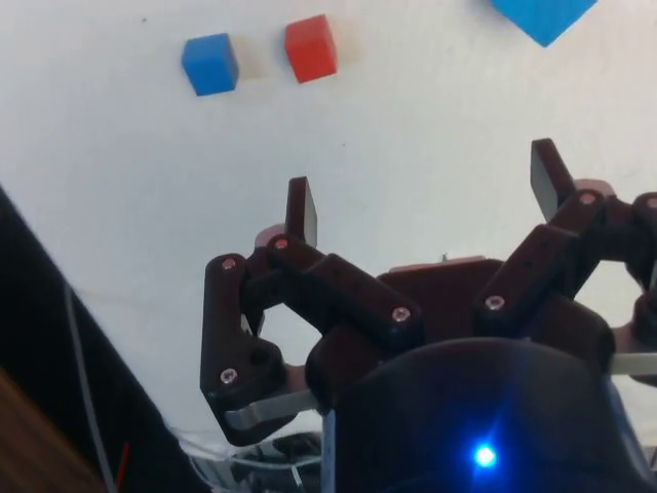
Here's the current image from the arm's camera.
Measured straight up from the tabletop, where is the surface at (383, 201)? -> Its height is 0 mm.
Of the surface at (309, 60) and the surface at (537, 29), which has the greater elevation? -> The surface at (537, 29) is higher.
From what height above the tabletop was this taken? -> It's 417 mm up.
